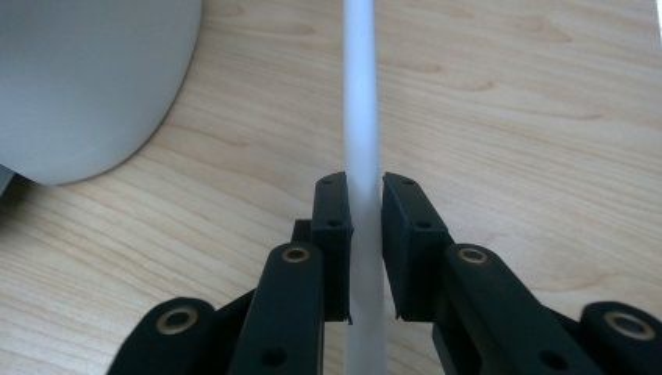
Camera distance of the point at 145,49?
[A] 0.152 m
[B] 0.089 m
A
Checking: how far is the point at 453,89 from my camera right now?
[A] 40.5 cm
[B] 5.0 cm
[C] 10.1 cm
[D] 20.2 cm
D
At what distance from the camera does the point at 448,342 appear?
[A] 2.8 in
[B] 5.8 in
A
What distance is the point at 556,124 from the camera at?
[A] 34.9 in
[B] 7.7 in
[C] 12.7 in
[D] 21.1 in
B
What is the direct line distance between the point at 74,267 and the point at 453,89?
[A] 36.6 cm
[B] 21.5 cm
B
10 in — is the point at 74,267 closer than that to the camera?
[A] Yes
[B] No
A
